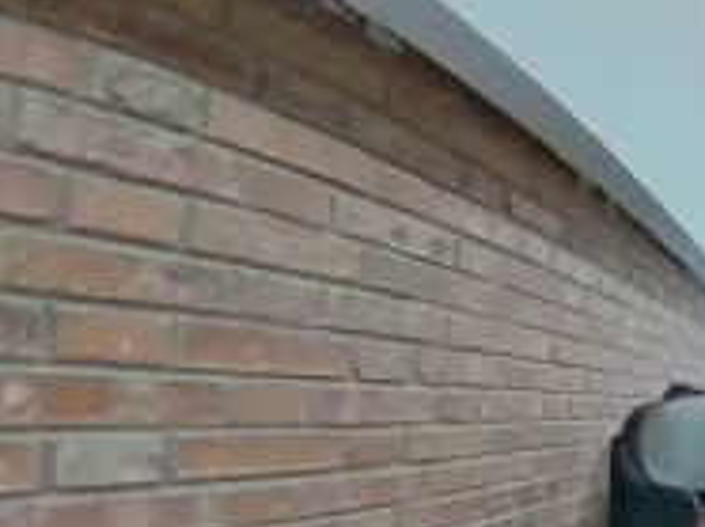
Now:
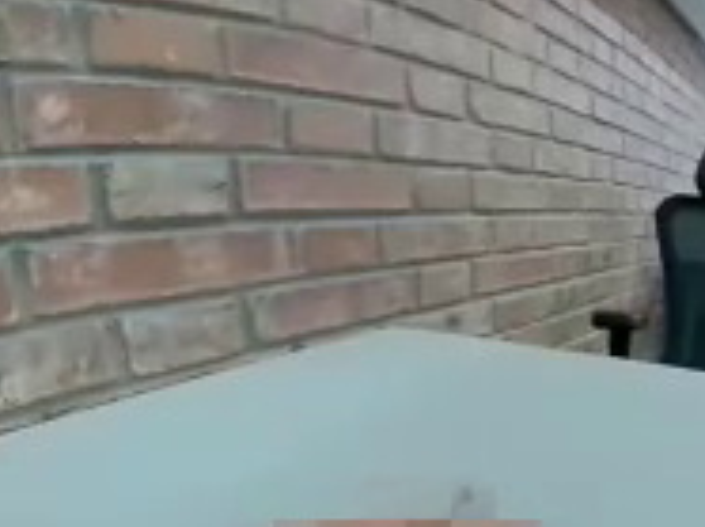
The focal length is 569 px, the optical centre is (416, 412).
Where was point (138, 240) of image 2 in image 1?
[75, 502]
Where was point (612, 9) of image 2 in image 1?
[590, 255]
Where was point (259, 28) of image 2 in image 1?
[212, 320]
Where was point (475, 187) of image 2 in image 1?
[411, 442]
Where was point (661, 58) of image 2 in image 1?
[641, 292]
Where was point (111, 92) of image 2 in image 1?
[68, 381]
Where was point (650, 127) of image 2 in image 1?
[618, 359]
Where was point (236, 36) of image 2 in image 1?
[189, 328]
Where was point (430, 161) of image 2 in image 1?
[367, 423]
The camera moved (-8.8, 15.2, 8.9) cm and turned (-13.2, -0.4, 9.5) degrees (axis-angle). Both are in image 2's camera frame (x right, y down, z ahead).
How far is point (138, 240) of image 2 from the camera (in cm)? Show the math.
Match in image 1: (75, 502)
Lens distortion: too large to triangulate
Depth by eye ≈ 39.8 cm
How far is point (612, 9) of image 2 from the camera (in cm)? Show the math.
Match in image 1: (590, 255)
Lens distortion: too large to triangulate
Depth by eye ≈ 97.7 cm
